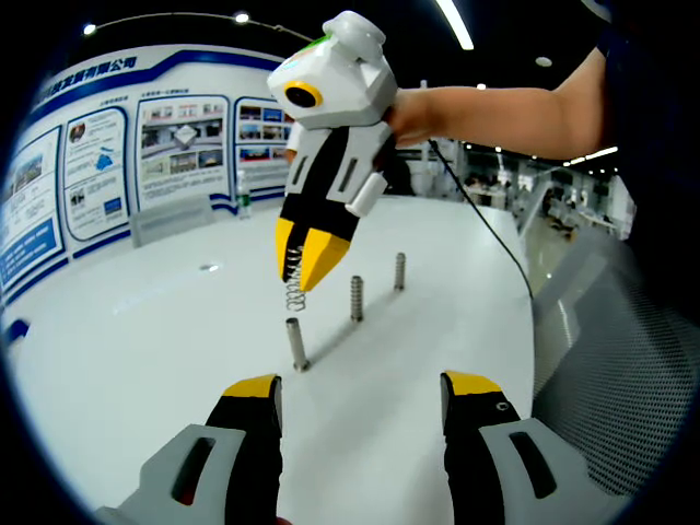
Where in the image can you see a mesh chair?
(613, 362)

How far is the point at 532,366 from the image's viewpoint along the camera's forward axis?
18.6 cm

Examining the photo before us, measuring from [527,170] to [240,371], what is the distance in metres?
5.810

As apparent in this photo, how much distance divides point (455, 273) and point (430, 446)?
33.1 centimetres

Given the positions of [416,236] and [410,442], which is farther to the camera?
[416,236]

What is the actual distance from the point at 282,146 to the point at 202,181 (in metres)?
0.990

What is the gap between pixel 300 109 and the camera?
5.30 inches

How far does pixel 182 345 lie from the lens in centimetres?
21.7

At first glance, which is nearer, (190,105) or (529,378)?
(529,378)

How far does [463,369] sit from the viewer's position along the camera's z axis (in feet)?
0.663

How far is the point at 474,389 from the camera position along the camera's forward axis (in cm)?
7.9

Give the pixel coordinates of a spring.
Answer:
(293, 280)

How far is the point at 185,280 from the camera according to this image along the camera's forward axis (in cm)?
37.9

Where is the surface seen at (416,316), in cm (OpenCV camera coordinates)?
(7.7, 6.3, 29.1)

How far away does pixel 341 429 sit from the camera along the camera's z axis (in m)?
0.149

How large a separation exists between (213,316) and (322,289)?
0.172 meters

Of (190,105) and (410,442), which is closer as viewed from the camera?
(410,442)

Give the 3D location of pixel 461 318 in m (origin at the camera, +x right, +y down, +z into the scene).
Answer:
(0.138, 0.067, 0.280)

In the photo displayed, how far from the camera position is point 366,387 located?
0.189 metres
